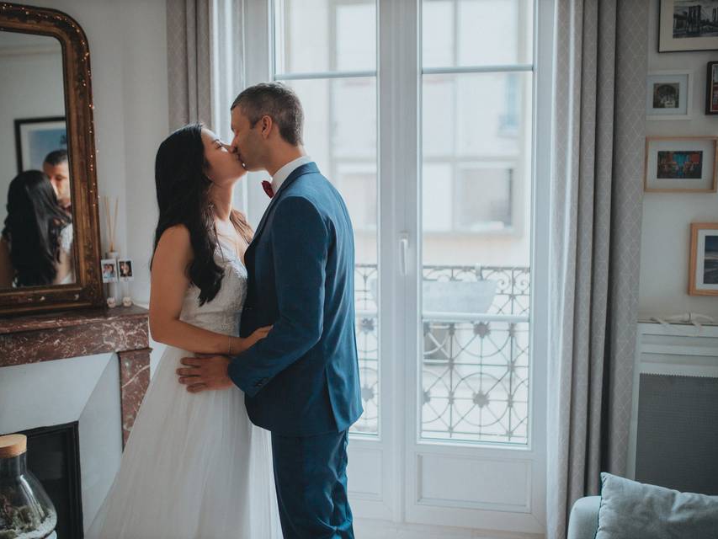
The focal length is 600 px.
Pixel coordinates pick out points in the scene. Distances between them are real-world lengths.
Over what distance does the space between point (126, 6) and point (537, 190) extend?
1905 millimetres

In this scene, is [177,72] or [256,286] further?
[177,72]

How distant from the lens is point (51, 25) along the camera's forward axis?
243 centimetres

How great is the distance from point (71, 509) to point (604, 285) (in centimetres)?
230

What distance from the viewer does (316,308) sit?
1.55m

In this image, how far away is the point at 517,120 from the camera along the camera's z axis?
2.53 m

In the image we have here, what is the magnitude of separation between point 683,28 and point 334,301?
1741 mm

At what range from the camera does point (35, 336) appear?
2303mm

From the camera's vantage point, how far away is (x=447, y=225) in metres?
2.61

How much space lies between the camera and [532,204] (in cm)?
252

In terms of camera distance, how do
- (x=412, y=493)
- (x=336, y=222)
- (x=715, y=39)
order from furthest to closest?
1. (x=412, y=493)
2. (x=715, y=39)
3. (x=336, y=222)

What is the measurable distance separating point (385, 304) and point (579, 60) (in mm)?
1225

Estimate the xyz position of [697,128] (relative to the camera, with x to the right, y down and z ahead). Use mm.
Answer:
(1301, -542, 2314)

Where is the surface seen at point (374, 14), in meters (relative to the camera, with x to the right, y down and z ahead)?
(0.06, -1.09, 2.58)

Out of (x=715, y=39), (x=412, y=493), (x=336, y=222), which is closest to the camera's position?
(x=336, y=222)

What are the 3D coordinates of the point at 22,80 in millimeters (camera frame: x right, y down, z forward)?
(-1328, -745, 2391)

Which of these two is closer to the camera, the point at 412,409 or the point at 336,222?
the point at 336,222

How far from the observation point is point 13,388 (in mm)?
2323

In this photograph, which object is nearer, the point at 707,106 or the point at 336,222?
the point at 336,222

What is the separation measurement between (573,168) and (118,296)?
1961mm

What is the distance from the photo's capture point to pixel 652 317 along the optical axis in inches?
94.1

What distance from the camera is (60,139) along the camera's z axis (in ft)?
8.09

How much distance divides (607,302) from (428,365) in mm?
802
